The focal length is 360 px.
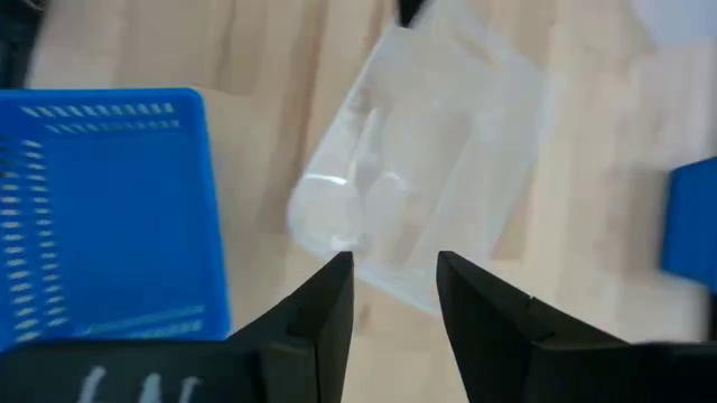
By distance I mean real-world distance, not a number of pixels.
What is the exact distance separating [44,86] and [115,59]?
0.154ft

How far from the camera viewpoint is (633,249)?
1.352 feet

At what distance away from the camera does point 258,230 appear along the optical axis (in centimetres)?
28.2

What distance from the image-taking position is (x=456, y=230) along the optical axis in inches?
13.32

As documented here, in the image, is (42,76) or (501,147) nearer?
(42,76)

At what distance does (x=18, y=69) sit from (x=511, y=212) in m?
0.403

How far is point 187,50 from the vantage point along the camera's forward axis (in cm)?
26.7

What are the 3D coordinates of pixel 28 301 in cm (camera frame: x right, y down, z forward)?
(-21.3, 6.3, 23.1)

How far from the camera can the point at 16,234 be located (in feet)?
0.753

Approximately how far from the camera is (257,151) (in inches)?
11.11

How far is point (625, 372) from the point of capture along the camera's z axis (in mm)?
40

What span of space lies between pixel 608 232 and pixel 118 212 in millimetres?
470

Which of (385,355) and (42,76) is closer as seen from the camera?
(42,76)

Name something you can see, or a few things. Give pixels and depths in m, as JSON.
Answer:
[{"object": "blue basket", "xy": [106, 213], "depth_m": 0.248}]

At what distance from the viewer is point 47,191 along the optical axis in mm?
236

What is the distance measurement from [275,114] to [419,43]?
14.8 centimetres

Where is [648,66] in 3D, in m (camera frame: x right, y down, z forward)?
(0.338, -0.161, 0.422)

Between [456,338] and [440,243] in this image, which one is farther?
[440,243]
